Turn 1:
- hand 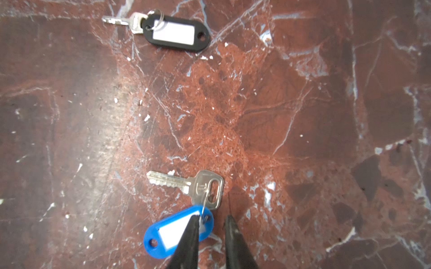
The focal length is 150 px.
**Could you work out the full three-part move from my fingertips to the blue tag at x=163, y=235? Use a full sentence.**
The move that takes the tool tip to the blue tag at x=163, y=235, in its own frame, is 0.030 m left, 0.015 m down and 0.002 m forward.

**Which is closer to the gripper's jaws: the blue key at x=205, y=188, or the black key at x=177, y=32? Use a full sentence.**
If you compare the blue key at x=205, y=188 and the black key at x=177, y=32, the one nearest the gripper jaws is the blue key.

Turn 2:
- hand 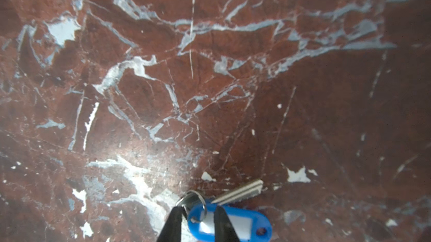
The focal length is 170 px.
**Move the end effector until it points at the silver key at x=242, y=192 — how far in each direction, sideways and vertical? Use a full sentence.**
To point right at the silver key at x=242, y=192, I need to shift 0.028 m right and 0.005 m up.

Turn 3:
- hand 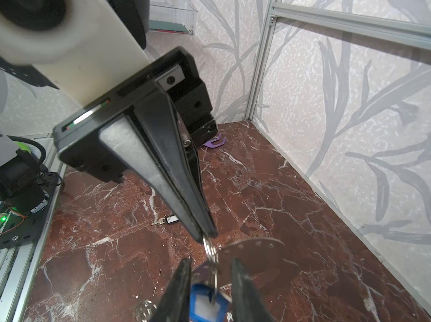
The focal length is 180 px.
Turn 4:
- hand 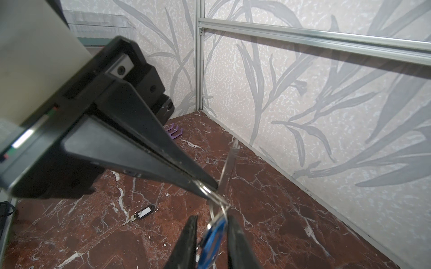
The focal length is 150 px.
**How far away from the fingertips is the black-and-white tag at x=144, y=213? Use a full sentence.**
The distance from the fingertips to the black-and-white tag at x=144, y=213 is 0.385 m.

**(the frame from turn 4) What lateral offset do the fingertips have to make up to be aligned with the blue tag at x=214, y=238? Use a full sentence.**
To be in line with the blue tag at x=214, y=238, the fingertips should slide 0.004 m right.

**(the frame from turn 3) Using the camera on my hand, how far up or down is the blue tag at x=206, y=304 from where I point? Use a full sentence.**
In the end effector frame, the vertical misalignment between the approach axis and the blue tag at x=206, y=304 is 0.014 m down.

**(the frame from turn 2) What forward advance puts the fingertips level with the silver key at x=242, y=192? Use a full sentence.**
Moving straight along its axis, the tool tip reaches the level of the silver key at x=242, y=192 after 0.010 m.

